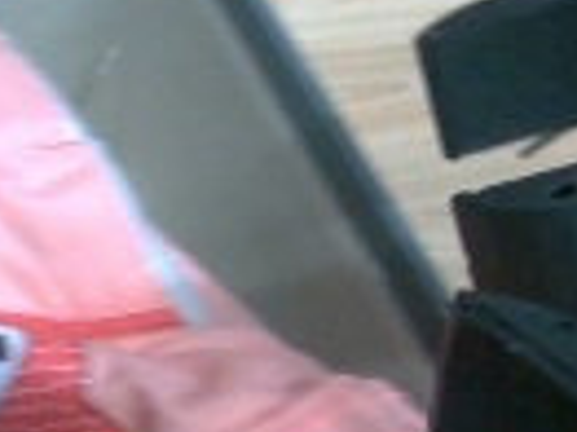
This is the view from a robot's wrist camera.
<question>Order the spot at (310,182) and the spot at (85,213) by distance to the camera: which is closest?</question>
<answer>The spot at (85,213).</answer>
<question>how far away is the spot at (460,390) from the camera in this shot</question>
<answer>About 4 in.</answer>
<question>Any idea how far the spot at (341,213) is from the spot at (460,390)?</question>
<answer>About 6 in.</answer>
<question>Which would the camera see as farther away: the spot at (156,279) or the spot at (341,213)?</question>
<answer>The spot at (341,213).</answer>
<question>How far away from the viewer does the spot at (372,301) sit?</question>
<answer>About 9 in.</answer>
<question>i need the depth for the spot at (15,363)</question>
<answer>About 5 in.</answer>
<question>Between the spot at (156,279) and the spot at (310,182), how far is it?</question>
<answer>About 3 in.</answer>
